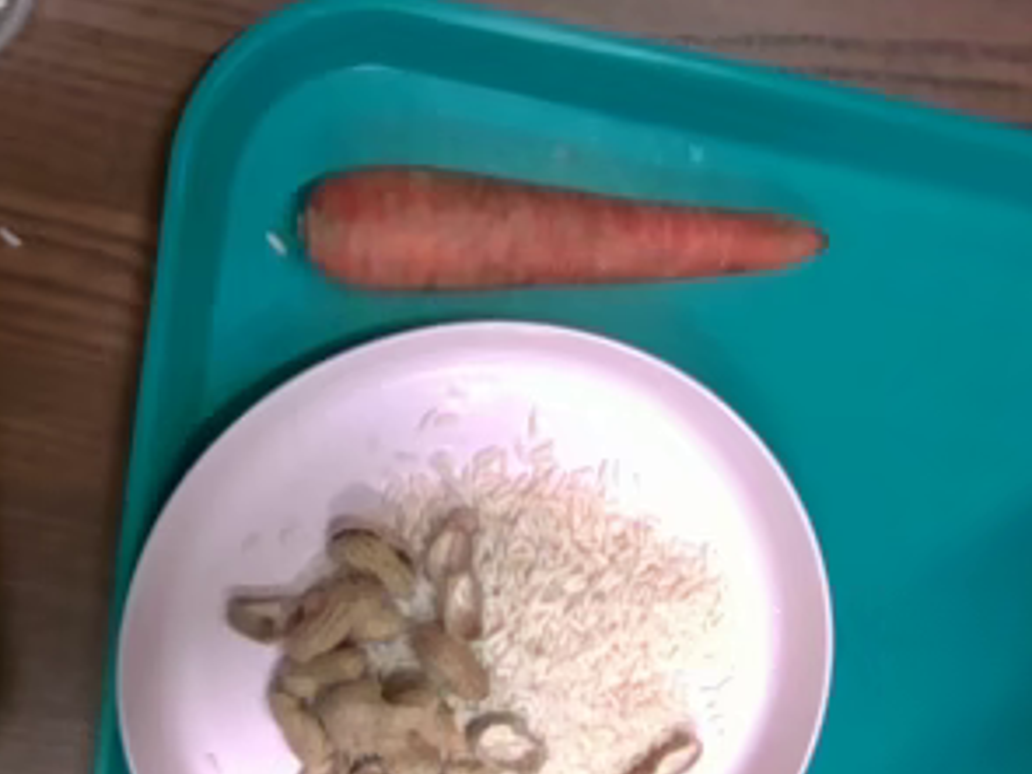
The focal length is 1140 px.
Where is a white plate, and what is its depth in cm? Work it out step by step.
Position in the image: (449, 390)
Edge pixels: (120, 660), (830, 660)
Size in the image = 830 - 120 = 710 px
Real size ~ 18.7 cm
Distance from the camera = focal length * real size / size in the image = 1140 * 18.7 / 710 = 30.0 cm
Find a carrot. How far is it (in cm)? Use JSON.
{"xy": [404, 225], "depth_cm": 25.6}
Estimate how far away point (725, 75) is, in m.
0.270
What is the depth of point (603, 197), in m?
0.268
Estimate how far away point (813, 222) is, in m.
0.294
